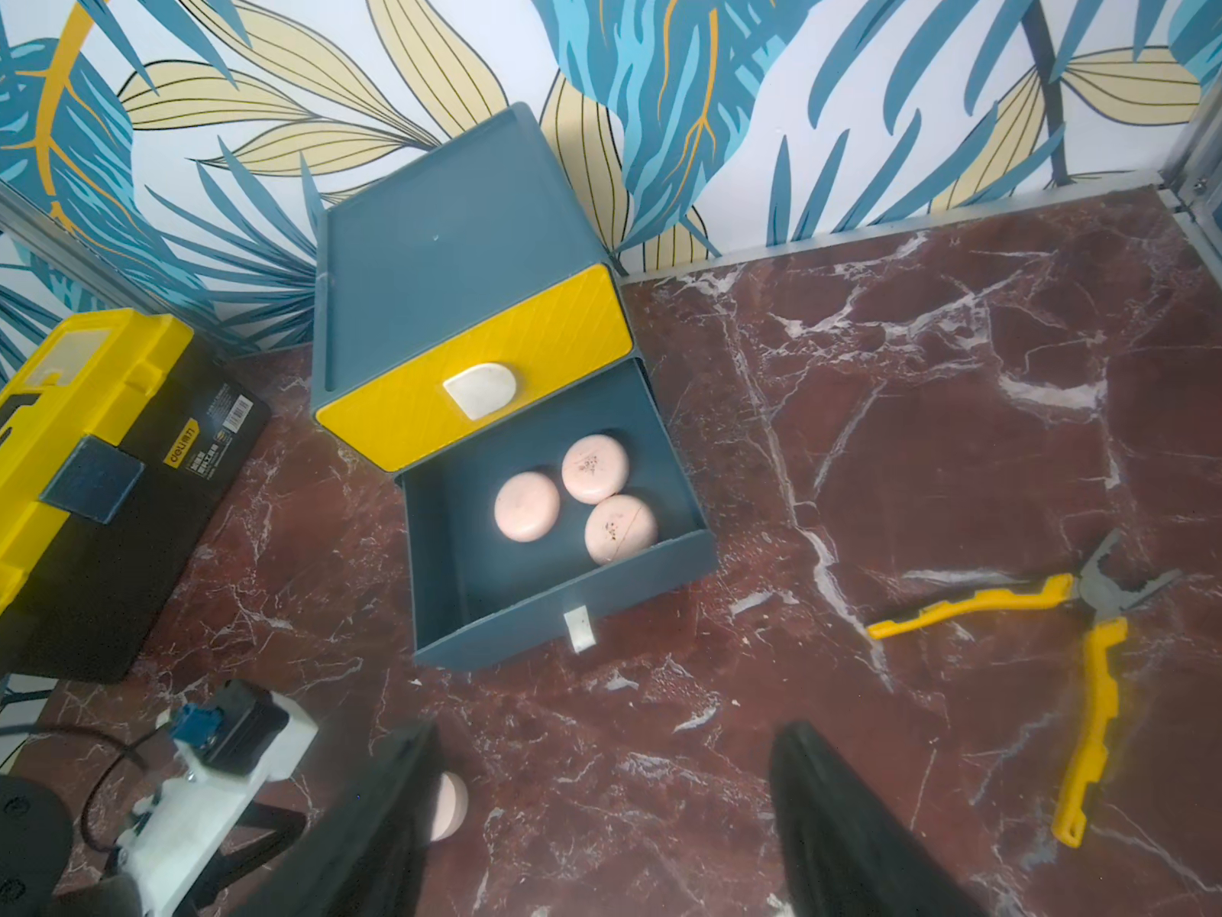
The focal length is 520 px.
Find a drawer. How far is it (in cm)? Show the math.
Position in the image: (560, 335)
Edges: (348, 443), (620, 305)
Size in the image = √((620 - 348)² + (443 - 305)²) = 305 px
True size ≈ 18.4 cm
Distance from the camera = focal length · true size / size in the image = 520 · 18.4 / 305 = 31.4 cm
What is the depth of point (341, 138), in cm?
52.4
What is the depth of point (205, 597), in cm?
56.5
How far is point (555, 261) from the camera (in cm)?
29.3
